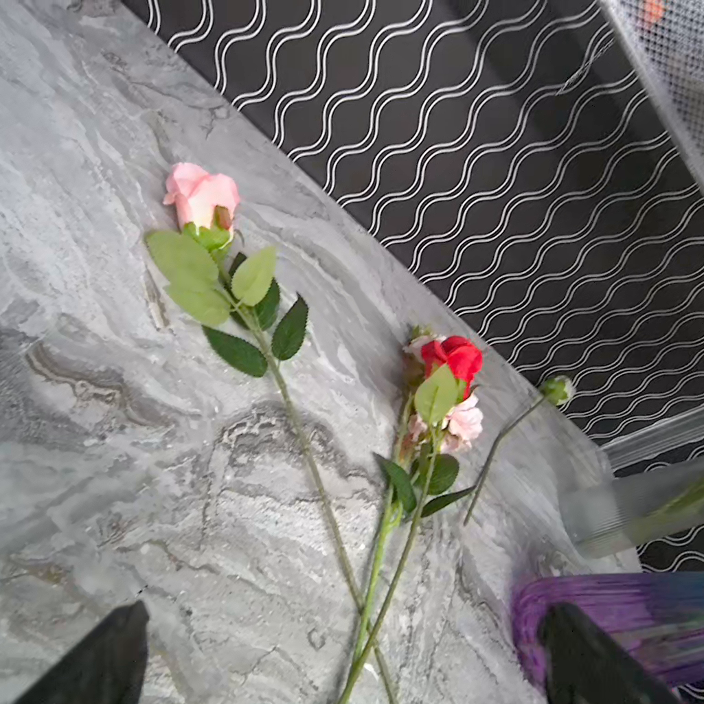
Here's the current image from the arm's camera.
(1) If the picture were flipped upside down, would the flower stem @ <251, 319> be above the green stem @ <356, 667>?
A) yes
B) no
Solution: B)
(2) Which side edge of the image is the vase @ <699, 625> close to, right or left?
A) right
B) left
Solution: A)
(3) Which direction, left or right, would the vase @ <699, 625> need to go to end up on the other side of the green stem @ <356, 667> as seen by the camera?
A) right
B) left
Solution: B)
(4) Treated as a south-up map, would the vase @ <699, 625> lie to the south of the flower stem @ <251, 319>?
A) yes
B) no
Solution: B)
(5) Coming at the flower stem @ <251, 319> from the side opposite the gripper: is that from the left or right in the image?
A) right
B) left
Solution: B)
